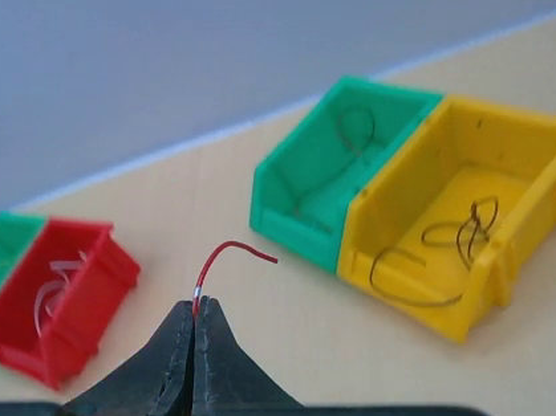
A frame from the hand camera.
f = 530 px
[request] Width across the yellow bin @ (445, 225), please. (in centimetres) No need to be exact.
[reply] Approximately 13 cm.
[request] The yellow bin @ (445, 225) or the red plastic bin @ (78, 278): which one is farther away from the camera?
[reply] The farther one is the red plastic bin.
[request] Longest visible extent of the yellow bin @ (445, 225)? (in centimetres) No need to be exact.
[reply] 18 cm.
